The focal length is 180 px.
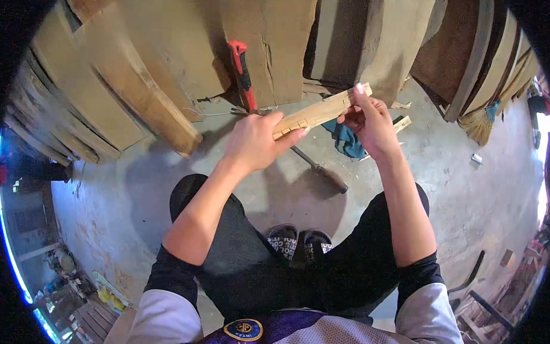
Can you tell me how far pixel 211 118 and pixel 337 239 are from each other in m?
0.698

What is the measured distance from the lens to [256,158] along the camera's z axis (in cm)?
28.2

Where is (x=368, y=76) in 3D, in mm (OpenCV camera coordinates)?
(283, -294, 453)

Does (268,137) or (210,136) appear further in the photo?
(210,136)

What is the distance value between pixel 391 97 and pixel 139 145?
3.697ft

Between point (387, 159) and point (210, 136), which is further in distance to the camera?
point (210, 136)

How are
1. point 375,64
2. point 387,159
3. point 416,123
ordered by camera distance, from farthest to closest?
point 416,123 > point 375,64 > point 387,159

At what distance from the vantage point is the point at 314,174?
0.658 metres

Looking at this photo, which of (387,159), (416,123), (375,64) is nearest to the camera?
(387,159)

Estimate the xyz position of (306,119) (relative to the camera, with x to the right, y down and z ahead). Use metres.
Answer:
(0.050, -0.083, 0.280)

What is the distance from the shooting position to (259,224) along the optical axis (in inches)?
27.44

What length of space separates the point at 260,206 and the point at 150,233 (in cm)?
64.5

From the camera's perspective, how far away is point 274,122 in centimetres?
28.0

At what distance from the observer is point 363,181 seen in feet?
2.098

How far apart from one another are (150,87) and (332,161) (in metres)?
0.646

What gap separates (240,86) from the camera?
21.04 inches

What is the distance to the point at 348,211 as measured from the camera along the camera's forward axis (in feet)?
2.153

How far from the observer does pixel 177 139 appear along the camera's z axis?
567mm

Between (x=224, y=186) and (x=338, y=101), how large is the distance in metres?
0.224

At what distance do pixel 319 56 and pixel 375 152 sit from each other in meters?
0.419

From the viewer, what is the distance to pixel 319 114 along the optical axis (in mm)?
273

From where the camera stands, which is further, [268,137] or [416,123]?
[416,123]

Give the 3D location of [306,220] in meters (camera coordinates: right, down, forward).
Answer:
(0.119, 0.186, 0.679)
